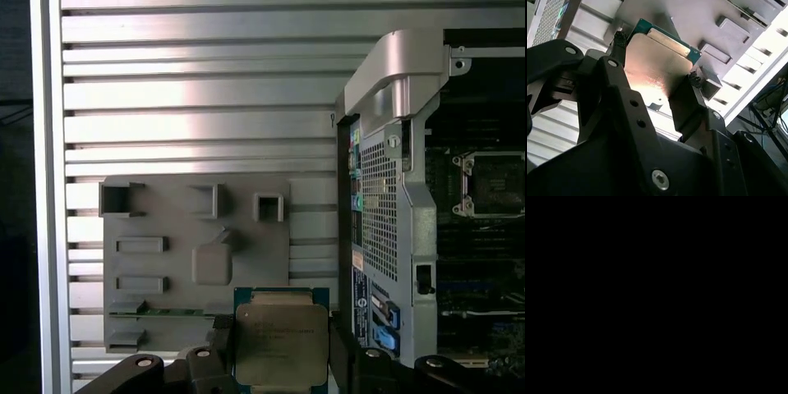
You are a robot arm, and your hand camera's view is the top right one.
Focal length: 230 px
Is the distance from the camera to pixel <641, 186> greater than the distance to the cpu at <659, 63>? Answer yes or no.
No.
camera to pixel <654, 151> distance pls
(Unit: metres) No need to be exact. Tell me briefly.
About 0.07 metres.
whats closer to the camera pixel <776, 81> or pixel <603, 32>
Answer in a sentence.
I'd say pixel <603, 32>.
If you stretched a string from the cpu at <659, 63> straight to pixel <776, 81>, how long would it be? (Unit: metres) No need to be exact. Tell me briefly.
Just about 1.51 metres.
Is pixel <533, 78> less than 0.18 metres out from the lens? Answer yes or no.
Yes.
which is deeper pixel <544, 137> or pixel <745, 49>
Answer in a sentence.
Pixel <544, 137>, it's more distant.
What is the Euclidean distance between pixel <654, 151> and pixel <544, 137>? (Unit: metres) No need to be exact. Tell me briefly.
Somewhere around 0.48 metres.
